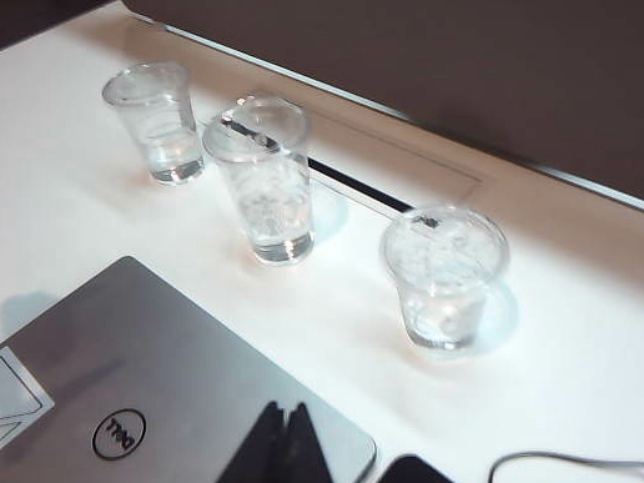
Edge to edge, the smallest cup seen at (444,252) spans 8.3cm.
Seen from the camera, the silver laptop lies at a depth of 45.3cm.
